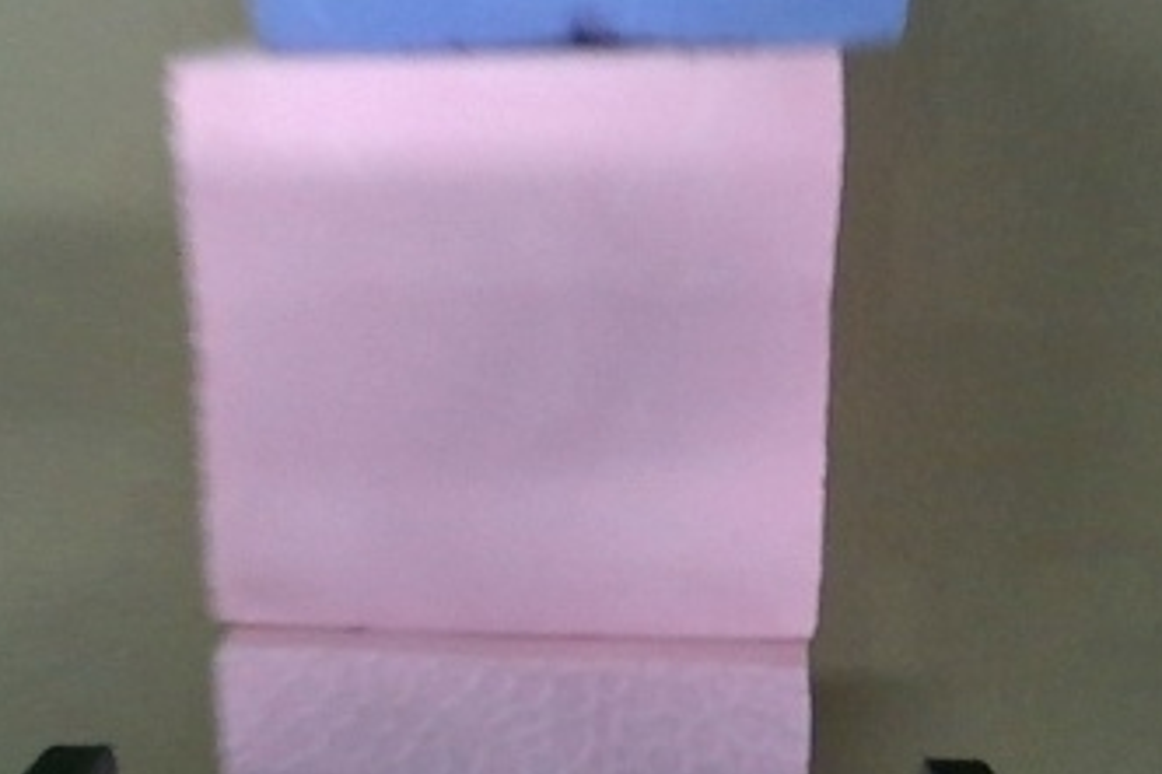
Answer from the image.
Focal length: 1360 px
Edge to edge, how wide is the pink block at 512,295, in centimeters? Return JSON. -> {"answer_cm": 6.4}
